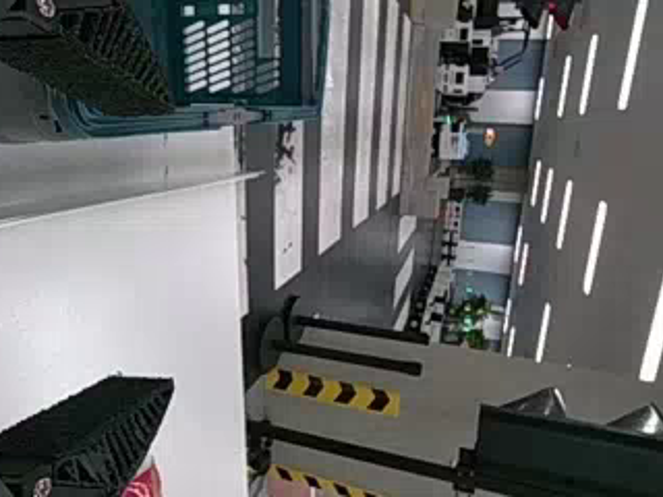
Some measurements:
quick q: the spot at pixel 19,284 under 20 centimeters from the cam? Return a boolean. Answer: False
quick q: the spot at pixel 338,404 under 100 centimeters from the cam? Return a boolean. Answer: False
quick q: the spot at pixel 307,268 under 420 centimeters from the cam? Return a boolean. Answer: True
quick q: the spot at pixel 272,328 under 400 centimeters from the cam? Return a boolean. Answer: True
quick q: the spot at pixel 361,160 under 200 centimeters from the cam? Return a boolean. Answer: False
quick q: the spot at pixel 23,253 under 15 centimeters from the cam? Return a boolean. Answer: False
